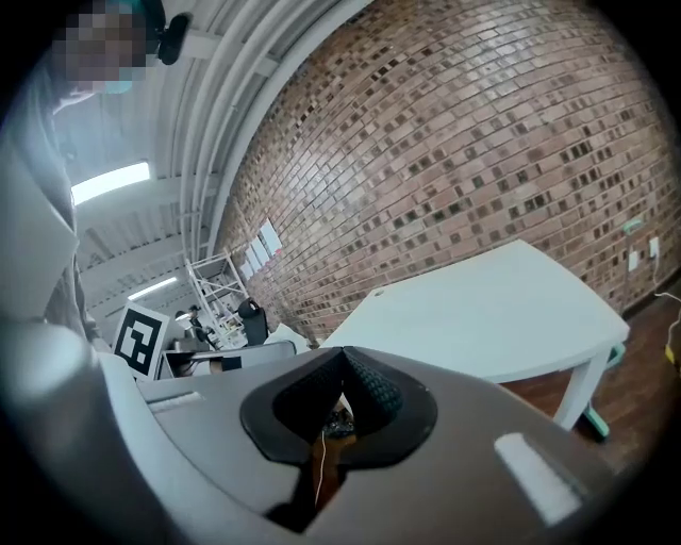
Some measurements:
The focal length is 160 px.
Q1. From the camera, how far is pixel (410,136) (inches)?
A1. about 22.7 inches

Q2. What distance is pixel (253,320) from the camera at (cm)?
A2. about 130.1 centimetres

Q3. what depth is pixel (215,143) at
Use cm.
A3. about 101.4 centimetres

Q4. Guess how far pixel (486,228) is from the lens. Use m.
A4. about 0.539 metres

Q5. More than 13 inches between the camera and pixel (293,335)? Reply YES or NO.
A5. NO

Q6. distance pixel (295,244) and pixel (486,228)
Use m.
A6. about 1.202 metres

